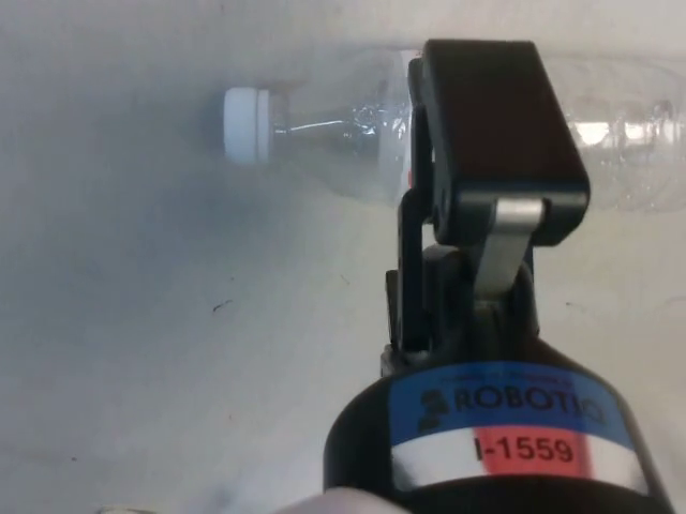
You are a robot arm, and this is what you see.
distance from pixel x=324, y=229 to pixel x=665, y=73 in cm? Round it.
Approx. 19 centimetres.
Pixel x=188, y=271 or pixel x=62, y=76, which one's closer?
Pixel x=62, y=76.
In terms of depth, which comes first from the camera: pixel x=324, y=229 or pixel x=665, y=73?
Pixel x=665, y=73.
So how far is pixel x=77, y=32 from pixel x=62, y=76 in cm? Round it.
Approx. 2 centimetres.
